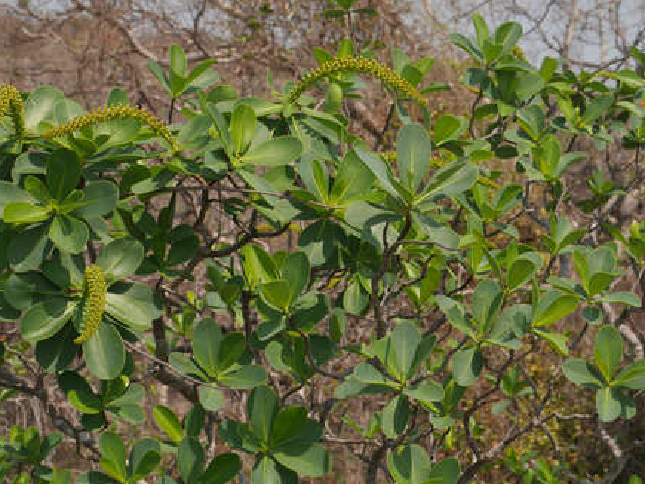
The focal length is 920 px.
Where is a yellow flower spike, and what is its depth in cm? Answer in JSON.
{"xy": [358, 67], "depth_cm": 97.5}
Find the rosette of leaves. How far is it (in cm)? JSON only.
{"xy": [67, 303], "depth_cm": 91.7}
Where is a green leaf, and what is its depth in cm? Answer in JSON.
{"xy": [412, 153], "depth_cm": 91.6}
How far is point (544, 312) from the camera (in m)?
1.043
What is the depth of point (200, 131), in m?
0.997
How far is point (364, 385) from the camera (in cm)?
99.5
